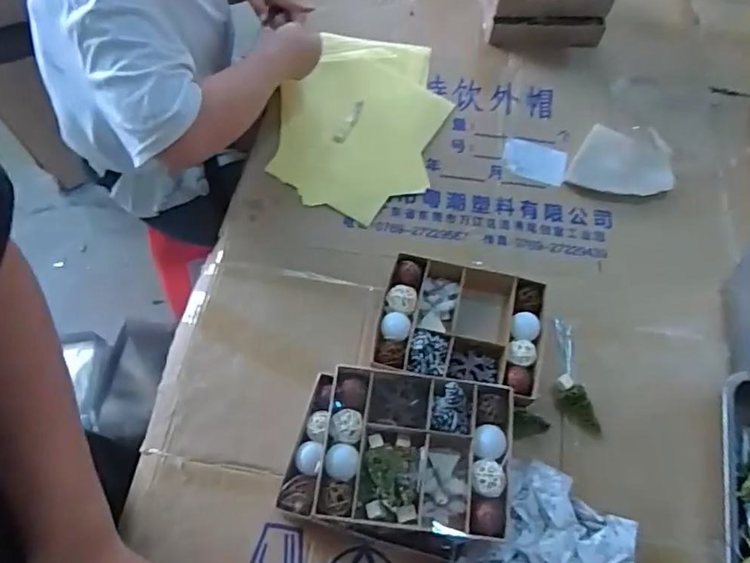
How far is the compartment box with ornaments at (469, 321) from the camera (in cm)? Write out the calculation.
Endpoints: (380, 310), (540, 345)
True span ≈ 21.6 cm
Apparent span = sqrt((540 - 380)^2 + (345 - 310)^2) = 164 px
Focal length ≈ 570 px
Depth = focal length * true span / apparent span = 570 * 21.6 / 164 = 75.1 cm
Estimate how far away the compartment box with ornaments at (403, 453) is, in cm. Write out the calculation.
Endpoints: (324, 441), (509, 465)
True span ≈ 21.0 cm
Apparent span = sqrt((509 - 324)^2 + (465 - 441)^2) = 187 px
Depth = focal length * true span / apparent span = 570 * 21.0 / 187 = 64.0 cm
